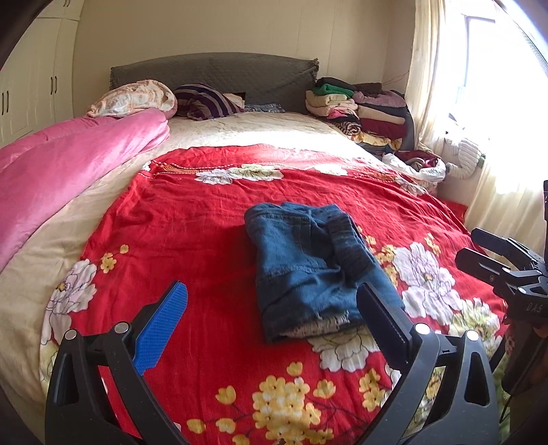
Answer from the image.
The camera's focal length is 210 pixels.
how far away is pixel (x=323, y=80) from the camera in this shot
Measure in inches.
59.4 inches
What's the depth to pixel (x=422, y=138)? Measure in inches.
54.1 inches
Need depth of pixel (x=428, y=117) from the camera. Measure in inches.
48.9 inches
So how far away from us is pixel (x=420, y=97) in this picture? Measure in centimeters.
124.1 centimeters
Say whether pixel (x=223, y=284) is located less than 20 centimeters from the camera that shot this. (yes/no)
No
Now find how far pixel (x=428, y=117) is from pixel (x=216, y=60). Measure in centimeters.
198.2 centimeters
